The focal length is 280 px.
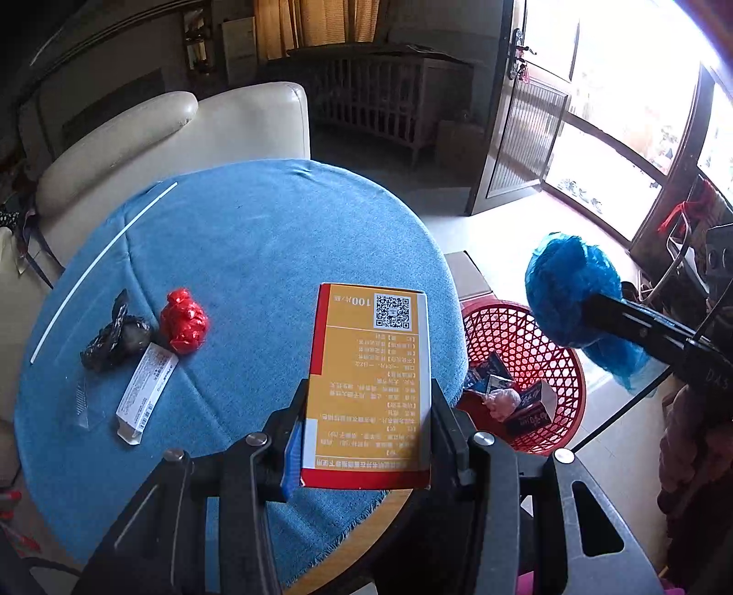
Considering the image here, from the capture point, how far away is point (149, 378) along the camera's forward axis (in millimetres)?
246

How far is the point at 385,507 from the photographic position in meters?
0.196

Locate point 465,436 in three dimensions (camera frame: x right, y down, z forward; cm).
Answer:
(2.8, 3.4, 6.9)

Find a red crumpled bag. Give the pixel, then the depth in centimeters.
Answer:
(185, 326), 26.7 centimeters

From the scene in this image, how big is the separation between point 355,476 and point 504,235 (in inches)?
64.60

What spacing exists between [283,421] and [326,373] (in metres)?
0.020

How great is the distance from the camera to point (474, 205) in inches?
56.58

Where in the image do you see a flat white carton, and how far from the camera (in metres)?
[142,394], 0.233 metres

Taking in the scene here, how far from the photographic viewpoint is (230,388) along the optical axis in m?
0.258

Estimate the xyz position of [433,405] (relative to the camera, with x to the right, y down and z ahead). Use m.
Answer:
(0.022, 0.030, 0.087)

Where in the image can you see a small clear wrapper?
(82,404)

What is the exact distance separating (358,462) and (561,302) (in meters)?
0.117

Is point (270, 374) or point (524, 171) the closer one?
point (270, 374)

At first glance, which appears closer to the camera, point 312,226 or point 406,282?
point 406,282

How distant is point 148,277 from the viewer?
0.355 meters

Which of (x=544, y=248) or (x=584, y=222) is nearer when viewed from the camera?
(x=544, y=248)

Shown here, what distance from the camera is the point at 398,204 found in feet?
1.474

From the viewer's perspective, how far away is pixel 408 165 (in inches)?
73.95

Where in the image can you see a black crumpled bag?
[114, 338]

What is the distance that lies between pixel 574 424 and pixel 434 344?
0.234 metres

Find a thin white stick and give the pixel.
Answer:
[93,264]

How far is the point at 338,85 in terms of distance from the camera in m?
1.742

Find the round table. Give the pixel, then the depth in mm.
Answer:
[257,237], 399 mm
